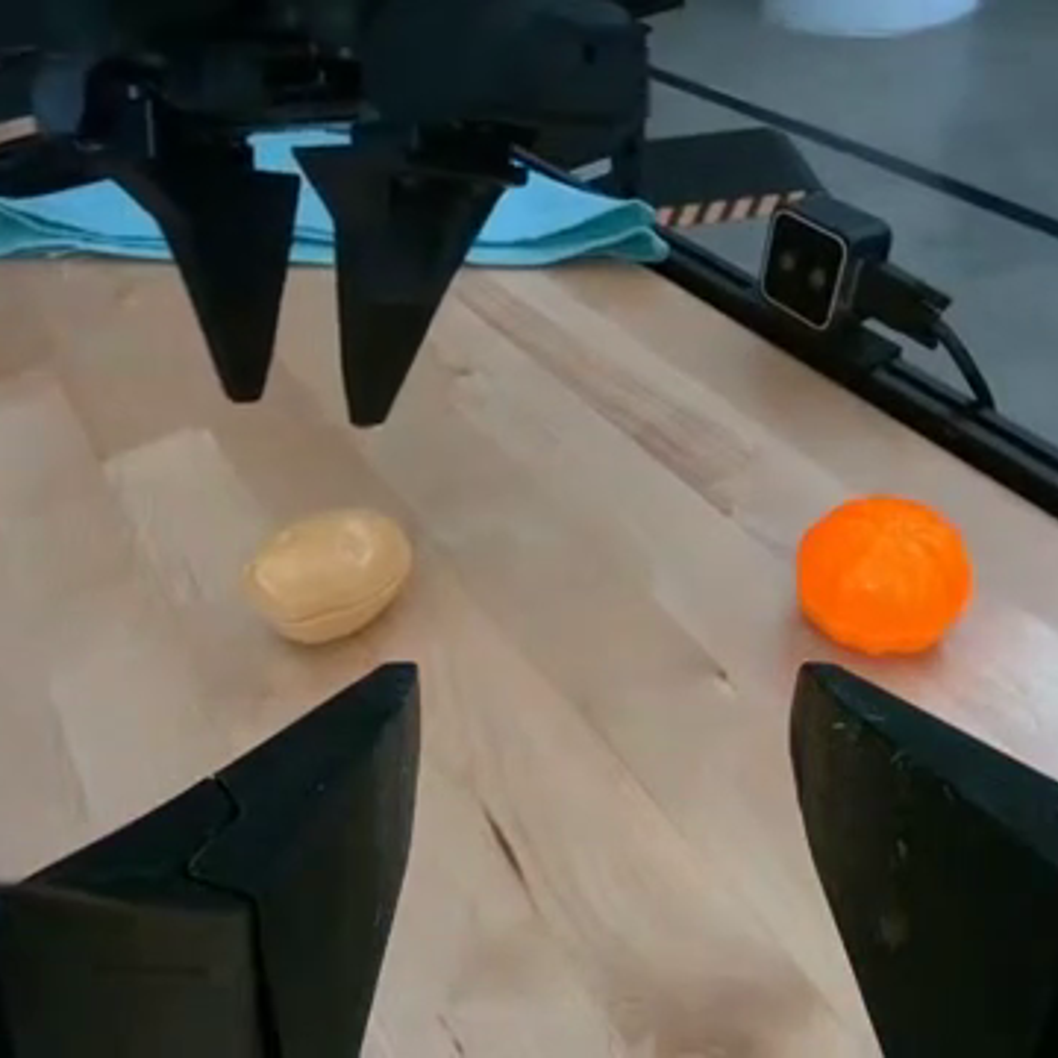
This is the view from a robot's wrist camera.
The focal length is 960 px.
<question>Suppose the orange fruit at (883,568) gets flicked horizontally so it crosses the whole picture before leaving. Does it go left or right?</question>
<answer>left</answer>
<question>To centre the orange fruit at (883,568) in the photo, should the orange fruit at (883,568) be slid right or left, as seen from the camera?</question>
<answer>left</answer>
